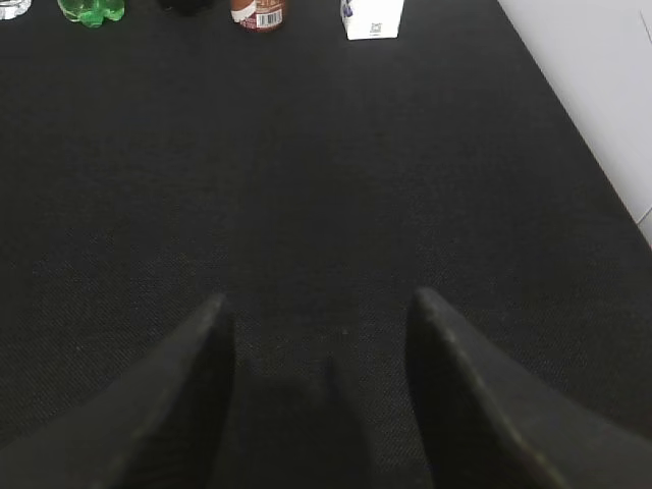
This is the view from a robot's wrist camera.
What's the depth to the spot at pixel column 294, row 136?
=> That's 15.6in.
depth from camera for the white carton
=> About 18.7in from the camera.
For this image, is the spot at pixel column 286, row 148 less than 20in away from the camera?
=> yes
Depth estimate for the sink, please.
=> I can't tell, because I don't see any sink.
